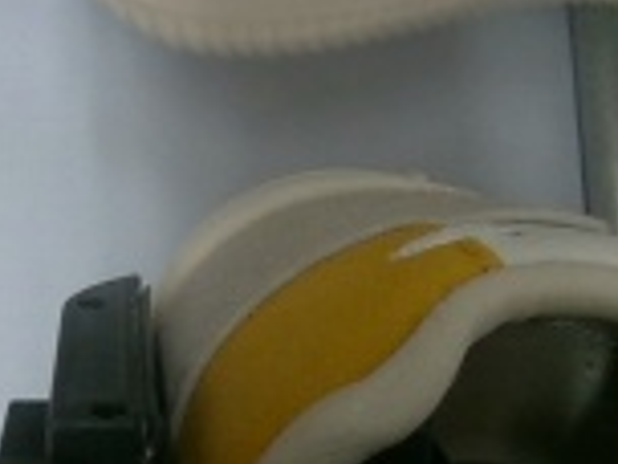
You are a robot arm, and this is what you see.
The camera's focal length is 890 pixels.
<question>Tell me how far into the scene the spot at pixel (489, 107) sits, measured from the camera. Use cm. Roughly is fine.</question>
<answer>20 cm</answer>
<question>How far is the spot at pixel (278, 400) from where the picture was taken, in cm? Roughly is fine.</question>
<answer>8 cm</answer>
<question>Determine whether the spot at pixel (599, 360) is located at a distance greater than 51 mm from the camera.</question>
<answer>yes</answer>
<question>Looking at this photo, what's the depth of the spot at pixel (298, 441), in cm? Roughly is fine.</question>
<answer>8 cm</answer>
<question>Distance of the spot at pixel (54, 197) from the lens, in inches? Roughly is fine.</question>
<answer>7 in</answer>
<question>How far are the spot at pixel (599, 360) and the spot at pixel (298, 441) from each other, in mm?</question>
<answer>46 mm</answer>
